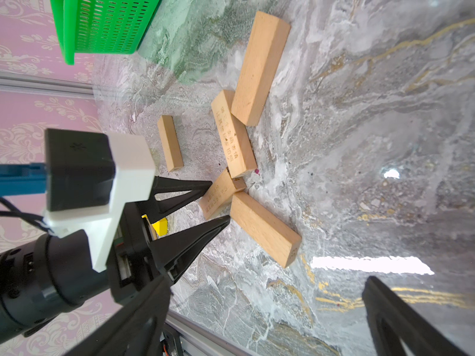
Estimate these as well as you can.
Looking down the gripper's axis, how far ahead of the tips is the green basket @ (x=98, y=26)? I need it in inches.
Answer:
10.1 inches
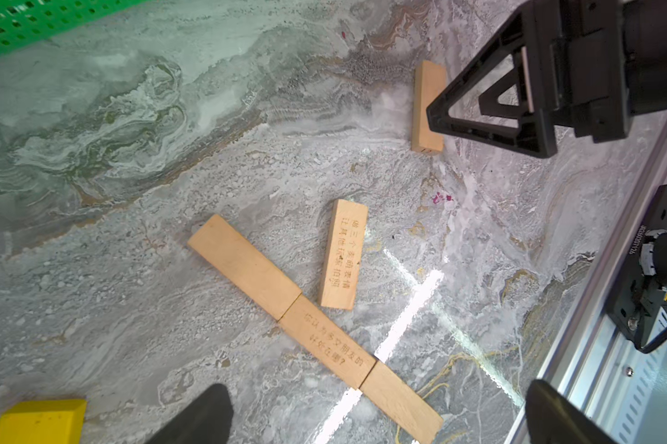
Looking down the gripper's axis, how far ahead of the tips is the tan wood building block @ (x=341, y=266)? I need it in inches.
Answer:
4.9 inches
